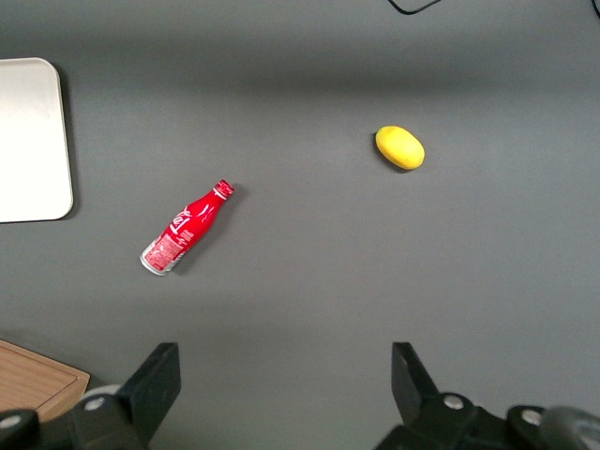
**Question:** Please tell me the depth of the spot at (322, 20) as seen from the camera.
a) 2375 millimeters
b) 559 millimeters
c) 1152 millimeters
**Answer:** b)

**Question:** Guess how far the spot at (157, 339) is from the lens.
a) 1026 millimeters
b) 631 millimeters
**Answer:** b)

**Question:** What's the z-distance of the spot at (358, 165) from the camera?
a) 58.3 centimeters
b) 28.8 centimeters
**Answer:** a)

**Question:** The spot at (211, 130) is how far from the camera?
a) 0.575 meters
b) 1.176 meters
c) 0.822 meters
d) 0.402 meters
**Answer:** a)

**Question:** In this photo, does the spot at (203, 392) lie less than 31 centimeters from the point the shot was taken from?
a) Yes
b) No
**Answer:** b)

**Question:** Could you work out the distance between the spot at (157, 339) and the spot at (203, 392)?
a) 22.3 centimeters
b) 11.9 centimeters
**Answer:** b)

